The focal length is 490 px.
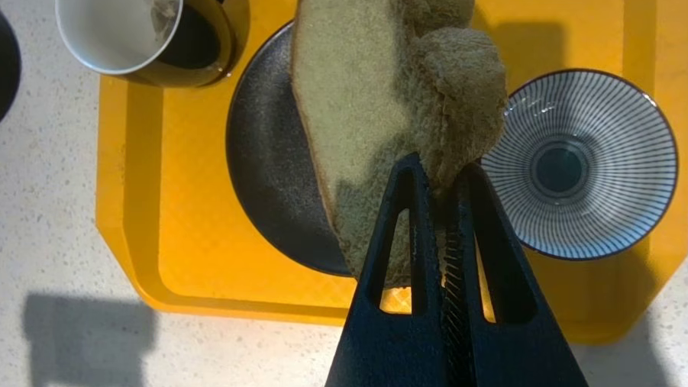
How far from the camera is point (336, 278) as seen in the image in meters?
0.385

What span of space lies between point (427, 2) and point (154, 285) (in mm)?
363

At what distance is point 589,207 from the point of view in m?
0.323

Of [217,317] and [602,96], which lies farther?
[217,317]

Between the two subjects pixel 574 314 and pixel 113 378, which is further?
pixel 113 378

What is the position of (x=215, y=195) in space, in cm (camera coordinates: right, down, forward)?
(-10.2, 0.1, 41.0)

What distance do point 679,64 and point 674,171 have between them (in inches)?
3.19

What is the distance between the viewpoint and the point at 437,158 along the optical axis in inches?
4.63

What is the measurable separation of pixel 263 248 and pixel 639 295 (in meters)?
0.277

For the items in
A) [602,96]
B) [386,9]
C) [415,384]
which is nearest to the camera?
[415,384]

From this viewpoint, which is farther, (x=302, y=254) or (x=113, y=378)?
(x=113, y=378)

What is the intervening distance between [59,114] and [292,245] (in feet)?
0.799

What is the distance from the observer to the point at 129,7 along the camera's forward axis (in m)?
0.371

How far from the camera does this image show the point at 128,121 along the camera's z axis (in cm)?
40.1

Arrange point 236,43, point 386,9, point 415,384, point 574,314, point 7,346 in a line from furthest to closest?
point 7,346
point 236,43
point 574,314
point 386,9
point 415,384

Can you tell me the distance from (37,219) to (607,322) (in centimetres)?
47.3

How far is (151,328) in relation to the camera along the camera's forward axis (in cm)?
42.6

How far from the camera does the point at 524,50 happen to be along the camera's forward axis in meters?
0.355

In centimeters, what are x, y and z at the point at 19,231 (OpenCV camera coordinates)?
(-28.2, 3.4, 45.8)

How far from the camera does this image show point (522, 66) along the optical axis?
1.164 feet

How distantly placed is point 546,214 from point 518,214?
0.083ft

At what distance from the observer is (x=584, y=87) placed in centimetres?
29.8

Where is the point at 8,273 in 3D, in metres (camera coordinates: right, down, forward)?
(-0.293, 0.071, 0.460)
